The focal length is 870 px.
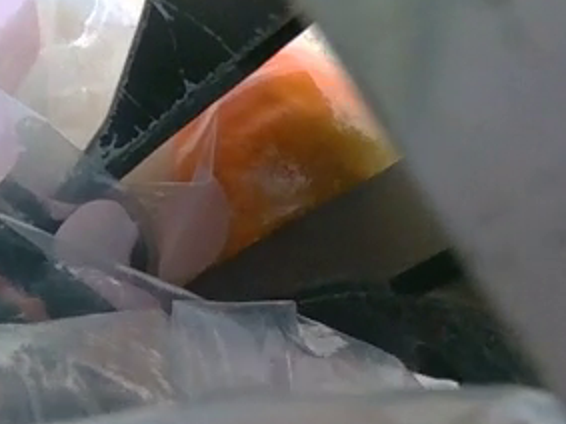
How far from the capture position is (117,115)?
14.1cm

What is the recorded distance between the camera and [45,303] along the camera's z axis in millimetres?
126

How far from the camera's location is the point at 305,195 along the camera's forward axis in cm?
17.6

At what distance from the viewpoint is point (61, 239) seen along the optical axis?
13.4 centimetres

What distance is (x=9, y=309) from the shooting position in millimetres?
120

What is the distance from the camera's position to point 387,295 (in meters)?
0.119

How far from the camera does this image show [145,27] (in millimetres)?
122

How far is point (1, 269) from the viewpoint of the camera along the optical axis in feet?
0.398
